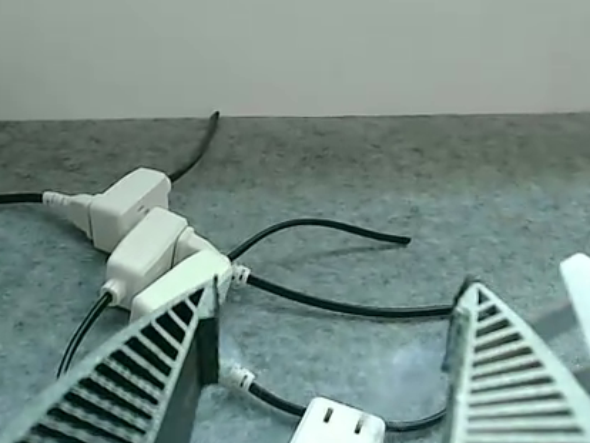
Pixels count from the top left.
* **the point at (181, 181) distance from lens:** 403 mm
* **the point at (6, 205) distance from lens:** 354 mm
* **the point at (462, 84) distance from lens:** 539 mm
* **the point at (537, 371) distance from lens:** 96 mm
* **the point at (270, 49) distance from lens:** 468 mm
